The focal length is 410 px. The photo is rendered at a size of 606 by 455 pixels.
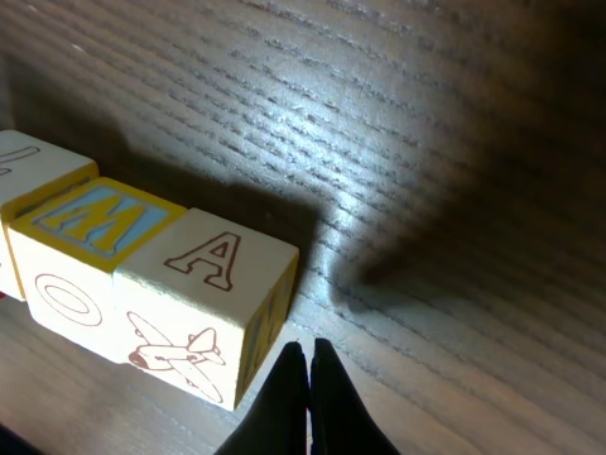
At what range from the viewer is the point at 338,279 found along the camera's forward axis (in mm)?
100

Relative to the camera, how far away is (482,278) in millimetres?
86

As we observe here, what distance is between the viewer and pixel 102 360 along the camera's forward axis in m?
0.162

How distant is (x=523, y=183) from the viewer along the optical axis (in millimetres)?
74

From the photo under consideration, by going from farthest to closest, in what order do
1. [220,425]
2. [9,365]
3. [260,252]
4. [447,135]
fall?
[9,365] → [220,425] → [260,252] → [447,135]

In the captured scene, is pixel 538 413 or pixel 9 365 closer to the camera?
pixel 538 413

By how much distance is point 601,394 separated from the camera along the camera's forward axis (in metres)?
0.090

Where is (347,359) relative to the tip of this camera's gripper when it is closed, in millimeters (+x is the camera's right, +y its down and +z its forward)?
(13, 2, 18)

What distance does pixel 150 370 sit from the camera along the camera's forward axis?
0.310 feet

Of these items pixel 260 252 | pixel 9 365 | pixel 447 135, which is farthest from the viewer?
pixel 9 365

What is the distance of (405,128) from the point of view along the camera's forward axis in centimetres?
7.7

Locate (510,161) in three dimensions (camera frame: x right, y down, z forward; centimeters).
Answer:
(3.7, -1.2, 7.3)

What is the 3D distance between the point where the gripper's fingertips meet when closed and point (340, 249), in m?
0.031

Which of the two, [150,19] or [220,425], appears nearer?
[150,19]

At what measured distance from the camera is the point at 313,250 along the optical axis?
0.098m

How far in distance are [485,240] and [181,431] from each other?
146mm

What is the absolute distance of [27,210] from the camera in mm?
93

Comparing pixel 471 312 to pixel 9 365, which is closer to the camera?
pixel 471 312

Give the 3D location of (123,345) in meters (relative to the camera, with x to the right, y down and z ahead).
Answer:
(-0.041, 0.027, 0.094)

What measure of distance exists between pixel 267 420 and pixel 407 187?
0.164ft

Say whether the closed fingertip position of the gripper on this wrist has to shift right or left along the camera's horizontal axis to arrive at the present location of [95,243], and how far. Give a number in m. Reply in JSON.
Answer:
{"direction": "left", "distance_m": 0.045}

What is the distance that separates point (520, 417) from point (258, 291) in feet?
0.241

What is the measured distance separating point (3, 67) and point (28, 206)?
0.042m

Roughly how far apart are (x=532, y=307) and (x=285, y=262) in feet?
0.175

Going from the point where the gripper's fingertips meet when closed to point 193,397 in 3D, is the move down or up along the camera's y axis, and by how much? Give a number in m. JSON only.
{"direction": "down", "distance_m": 0.028}

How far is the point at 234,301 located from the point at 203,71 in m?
0.048

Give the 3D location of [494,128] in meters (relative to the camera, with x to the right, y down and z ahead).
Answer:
(0.034, -0.017, 0.072)
